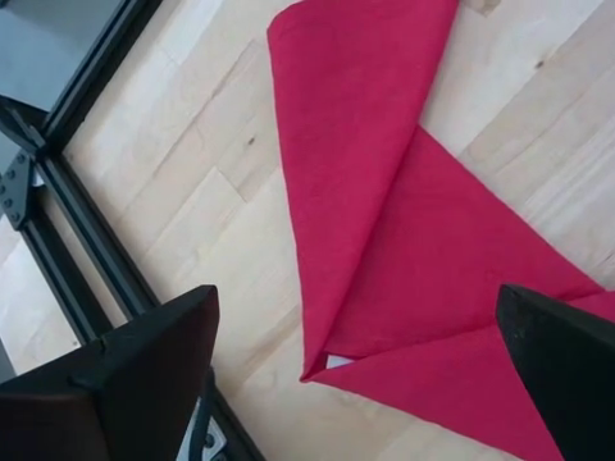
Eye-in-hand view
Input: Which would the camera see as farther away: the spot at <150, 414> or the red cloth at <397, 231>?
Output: The red cloth at <397, 231>
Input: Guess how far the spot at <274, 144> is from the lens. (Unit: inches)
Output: 12.3 in
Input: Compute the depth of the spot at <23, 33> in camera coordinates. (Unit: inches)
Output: 82.5 in
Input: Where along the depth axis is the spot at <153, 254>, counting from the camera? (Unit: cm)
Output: 35.9 cm
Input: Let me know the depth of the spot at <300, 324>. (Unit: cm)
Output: 28.9 cm
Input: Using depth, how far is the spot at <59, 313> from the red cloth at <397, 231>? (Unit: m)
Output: 0.340 m
